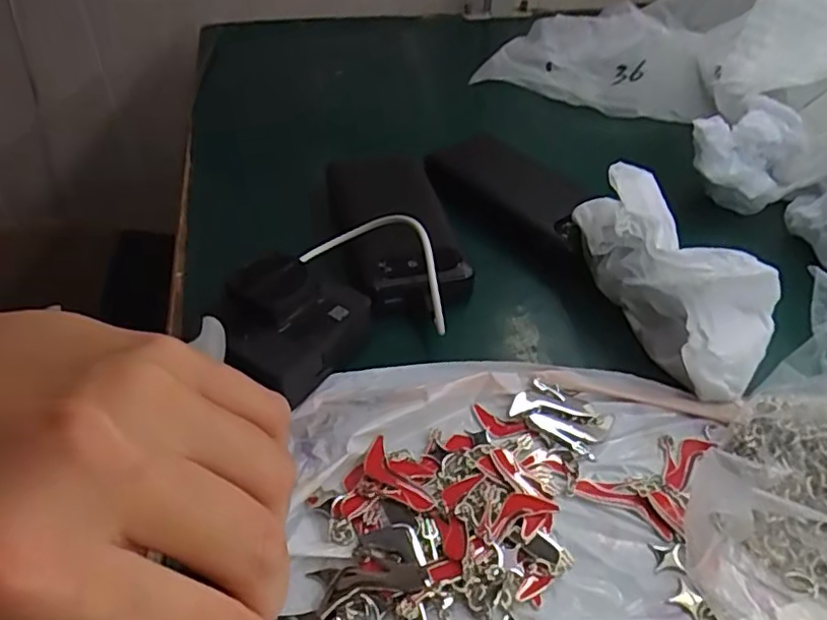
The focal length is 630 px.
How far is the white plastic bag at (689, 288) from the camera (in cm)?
37.2
